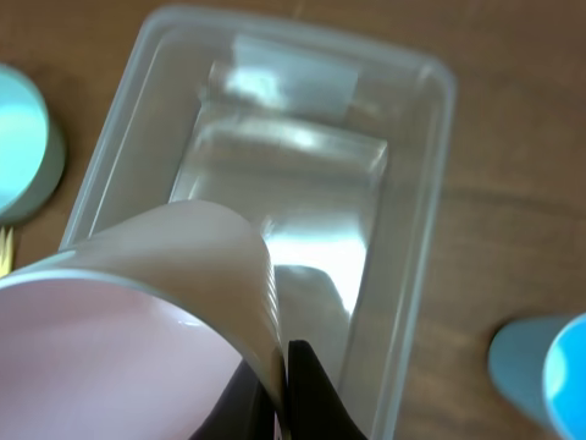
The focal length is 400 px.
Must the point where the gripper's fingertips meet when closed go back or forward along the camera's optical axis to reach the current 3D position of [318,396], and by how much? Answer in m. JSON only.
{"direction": "back", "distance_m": 0.029}

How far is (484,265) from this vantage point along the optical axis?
301 millimetres

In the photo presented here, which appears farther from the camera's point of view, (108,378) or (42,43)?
(42,43)

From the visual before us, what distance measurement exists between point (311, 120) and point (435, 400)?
227 mm

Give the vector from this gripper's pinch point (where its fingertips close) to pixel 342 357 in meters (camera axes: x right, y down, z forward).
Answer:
(0.040, 0.065, 0.194)

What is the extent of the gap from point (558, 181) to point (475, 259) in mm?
91

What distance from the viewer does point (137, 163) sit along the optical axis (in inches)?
9.75

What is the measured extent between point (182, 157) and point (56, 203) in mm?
108

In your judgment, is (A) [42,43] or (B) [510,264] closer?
(B) [510,264]

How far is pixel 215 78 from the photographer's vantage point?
0.973 ft

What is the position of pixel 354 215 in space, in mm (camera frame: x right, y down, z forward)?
(47, -3, 307)

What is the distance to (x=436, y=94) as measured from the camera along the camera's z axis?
222mm

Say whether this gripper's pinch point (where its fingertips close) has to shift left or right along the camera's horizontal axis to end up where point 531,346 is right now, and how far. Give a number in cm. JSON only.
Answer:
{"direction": "right", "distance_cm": 13.8}

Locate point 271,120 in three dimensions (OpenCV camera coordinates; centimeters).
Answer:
(-1.8, -8.1, 32.0)

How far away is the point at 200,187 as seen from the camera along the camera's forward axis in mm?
312

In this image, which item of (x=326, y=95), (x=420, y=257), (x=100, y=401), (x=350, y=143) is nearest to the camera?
(x=100, y=401)

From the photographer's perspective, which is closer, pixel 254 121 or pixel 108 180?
pixel 108 180

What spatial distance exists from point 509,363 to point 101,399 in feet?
0.79

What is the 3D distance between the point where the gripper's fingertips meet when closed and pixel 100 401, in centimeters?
4.6

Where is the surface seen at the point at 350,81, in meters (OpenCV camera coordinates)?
(0.037, -0.090, 0.258)

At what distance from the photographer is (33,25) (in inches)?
13.32

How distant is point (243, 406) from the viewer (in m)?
0.06

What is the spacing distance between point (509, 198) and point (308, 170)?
0.16m

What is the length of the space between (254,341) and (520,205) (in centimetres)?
29.7

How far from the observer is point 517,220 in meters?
0.31

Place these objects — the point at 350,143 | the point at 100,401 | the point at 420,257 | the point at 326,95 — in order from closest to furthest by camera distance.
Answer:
the point at 100,401 → the point at 420,257 → the point at 326,95 → the point at 350,143

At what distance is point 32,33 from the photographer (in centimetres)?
33.7
